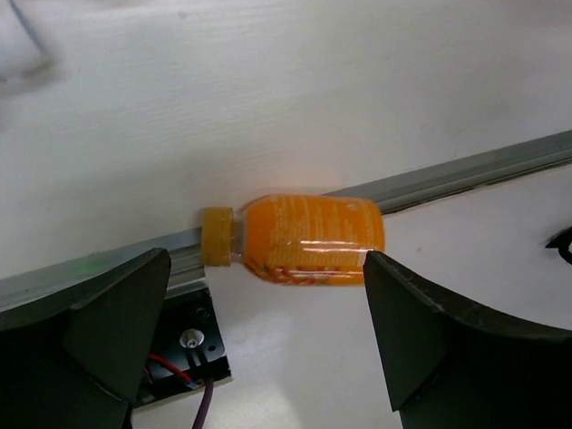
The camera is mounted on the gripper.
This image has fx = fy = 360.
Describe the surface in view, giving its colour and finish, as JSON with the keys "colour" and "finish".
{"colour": "white or pale grey", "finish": "smooth"}
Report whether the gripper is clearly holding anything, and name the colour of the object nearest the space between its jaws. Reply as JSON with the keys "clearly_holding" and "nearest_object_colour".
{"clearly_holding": false, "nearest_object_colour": "orange"}
Would the point at (275, 111) be farther from the viewpoint than the aluminium rail seen at (466, 173)?
no
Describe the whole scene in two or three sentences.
An orange, bottle-shaped object with a narrower end lies on a pale, smooth surface, by a grey metal strip that runs diagonally across the view. Two dark gripper jaws reach in from the bottom, with a black part and some wires visible near the left one. Other objects are only partly in view at the left and right edges.
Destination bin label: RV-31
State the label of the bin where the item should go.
The item should go in the bin labelled RV-31.
